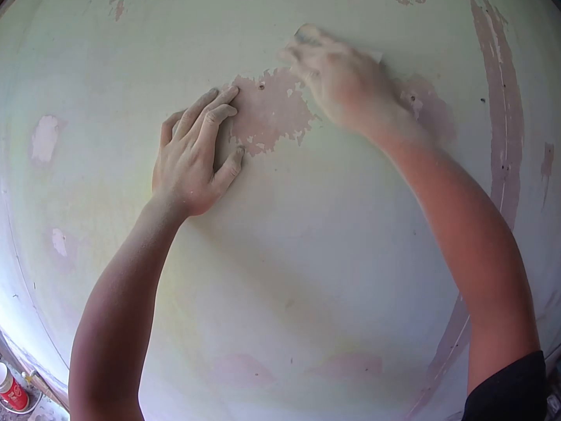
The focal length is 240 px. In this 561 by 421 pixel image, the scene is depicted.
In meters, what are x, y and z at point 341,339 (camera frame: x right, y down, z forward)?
(0.110, 0.229, 0.374)

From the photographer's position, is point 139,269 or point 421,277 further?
point 421,277

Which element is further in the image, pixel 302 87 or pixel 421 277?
pixel 421 277

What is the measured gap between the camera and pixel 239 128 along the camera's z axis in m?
0.299

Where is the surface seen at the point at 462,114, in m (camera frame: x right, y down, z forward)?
(0.296, -0.157, 0.283)

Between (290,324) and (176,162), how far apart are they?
0.987ft

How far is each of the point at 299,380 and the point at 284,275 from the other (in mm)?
267

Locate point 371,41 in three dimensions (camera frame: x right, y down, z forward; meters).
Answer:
(0.131, -0.242, 0.262)

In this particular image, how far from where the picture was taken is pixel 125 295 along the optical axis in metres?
0.194

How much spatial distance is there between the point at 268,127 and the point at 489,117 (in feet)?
1.287

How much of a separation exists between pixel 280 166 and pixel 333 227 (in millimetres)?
111

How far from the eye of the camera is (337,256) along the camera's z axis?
0.337 metres

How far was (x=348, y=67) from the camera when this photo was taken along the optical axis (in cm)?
20.7

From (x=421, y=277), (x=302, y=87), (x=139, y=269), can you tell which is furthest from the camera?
(x=421, y=277)

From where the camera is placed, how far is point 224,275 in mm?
346

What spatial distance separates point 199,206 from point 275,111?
15.5 centimetres

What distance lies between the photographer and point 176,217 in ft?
0.898

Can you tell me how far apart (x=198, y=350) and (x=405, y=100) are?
1.812 ft

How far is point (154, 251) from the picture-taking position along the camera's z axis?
0.236 m

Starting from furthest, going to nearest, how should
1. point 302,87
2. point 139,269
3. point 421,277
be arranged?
point 421,277, point 302,87, point 139,269

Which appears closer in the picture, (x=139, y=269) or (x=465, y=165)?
(x=139, y=269)

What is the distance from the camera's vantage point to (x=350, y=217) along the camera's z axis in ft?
1.064

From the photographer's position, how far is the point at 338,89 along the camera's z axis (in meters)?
0.220
